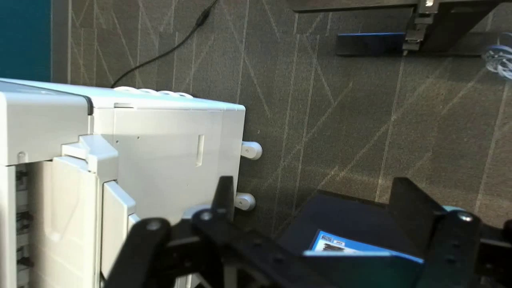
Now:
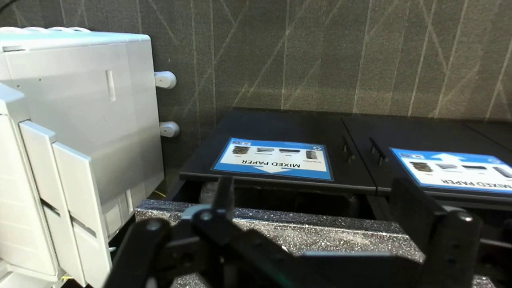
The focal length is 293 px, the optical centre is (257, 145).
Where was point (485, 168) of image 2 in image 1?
out of view
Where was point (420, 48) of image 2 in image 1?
out of view
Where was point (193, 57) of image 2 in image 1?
[284, 131]
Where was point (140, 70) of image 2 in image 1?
[230, 138]
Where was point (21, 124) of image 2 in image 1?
[105, 184]
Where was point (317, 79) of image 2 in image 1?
[426, 174]
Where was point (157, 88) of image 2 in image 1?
[242, 157]
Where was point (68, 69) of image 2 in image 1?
[166, 130]
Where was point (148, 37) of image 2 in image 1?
[243, 107]
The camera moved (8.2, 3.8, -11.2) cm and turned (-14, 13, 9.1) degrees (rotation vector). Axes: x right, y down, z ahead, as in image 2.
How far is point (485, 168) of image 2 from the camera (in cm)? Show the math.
Same point in image 1: out of view, so can't triangulate
Depth ≈ 75.7 cm
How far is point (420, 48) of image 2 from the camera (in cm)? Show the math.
Same point in image 1: out of view, so can't triangulate
Depth ≈ 115.5 cm
